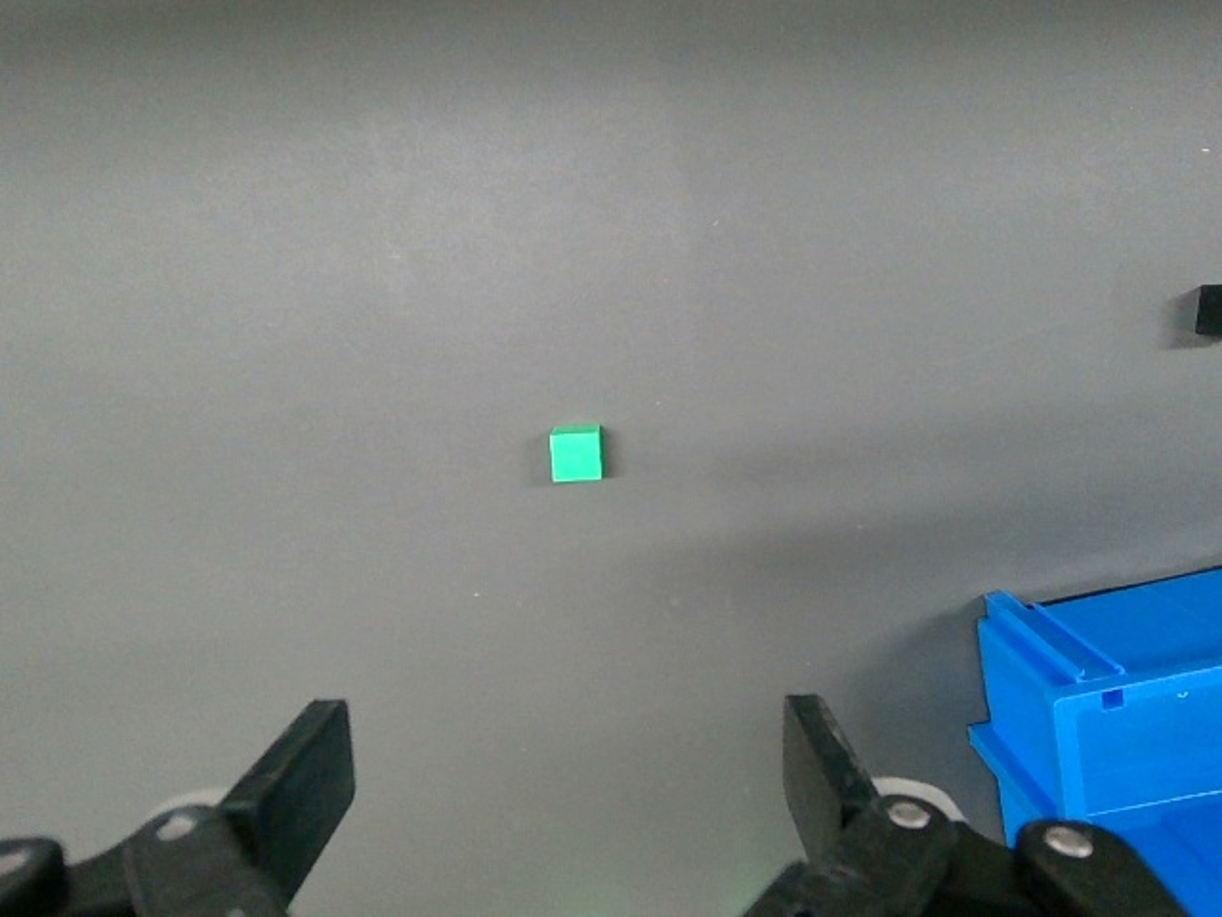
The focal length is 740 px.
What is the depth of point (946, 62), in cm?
49.6
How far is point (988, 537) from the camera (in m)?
0.574
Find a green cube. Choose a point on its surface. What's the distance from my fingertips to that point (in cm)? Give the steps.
Where the fingertips would meet: pixel (570, 746), depth ≈ 16.4 cm
Green cube: pixel (575, 444), depth ≈ 53.7 cm
Forward = object depth − fingertip depth = 53.7 − 16.4 = 37.3 cm
Right of the fingertips ≈ -2.0 cm
Down from the fingertips ≈ -7.9 cm
Distance = √(forward² + right² + down²) = √(37.3² + (-2.0)² + (-7.9)²) = 38.2 cm
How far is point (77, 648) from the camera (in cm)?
60.9
